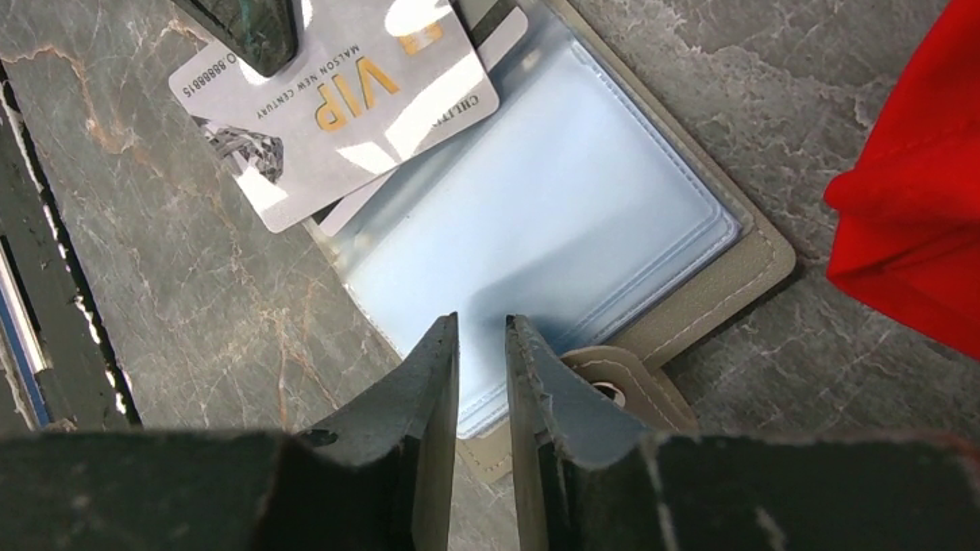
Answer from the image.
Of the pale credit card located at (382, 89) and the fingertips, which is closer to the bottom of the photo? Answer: The fingertips are nearer the bottom of the photo than the pale credit card located at (382, 89).
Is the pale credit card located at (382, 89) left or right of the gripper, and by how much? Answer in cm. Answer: Roughly 2.6cm to the left.
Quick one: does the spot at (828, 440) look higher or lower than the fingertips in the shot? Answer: The spot at (828, 440) is lower in the shot.
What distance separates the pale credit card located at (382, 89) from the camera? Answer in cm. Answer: 15.3cm from the camera.
